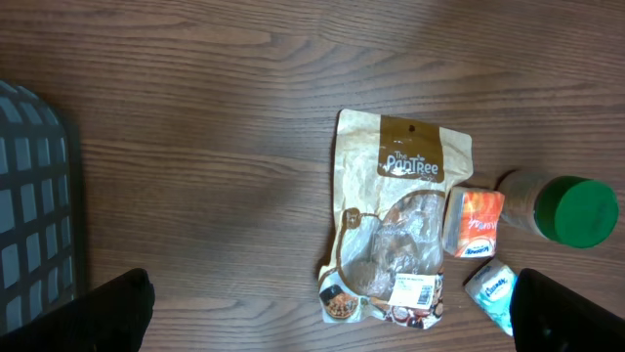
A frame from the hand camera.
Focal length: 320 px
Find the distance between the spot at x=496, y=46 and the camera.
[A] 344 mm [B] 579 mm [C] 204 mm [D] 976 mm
A
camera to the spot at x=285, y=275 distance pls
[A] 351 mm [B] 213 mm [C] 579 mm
A
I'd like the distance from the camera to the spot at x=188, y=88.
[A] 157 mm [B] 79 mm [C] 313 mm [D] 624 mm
C
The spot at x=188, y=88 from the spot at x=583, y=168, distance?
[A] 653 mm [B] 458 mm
B
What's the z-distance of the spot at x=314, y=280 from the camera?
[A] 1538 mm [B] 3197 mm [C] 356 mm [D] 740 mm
C
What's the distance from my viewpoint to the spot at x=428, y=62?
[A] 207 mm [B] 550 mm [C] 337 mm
C
